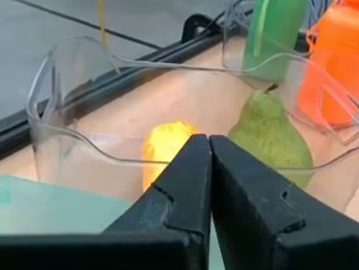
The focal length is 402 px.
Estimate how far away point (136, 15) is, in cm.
341.6
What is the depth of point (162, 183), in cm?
7.6
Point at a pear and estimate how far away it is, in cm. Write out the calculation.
Location: (275, 135)
Endpoints: (242, 108), (311, 157)
Apparent size = sqrt((311 - 242)^2 + (157 - 108)^2) = 85 px
Real size: about 6.8 cm
Depth = focal length * real size / apparent size = 402 * 6.8 / 85 = 32.2 cm
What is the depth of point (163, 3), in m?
3.886
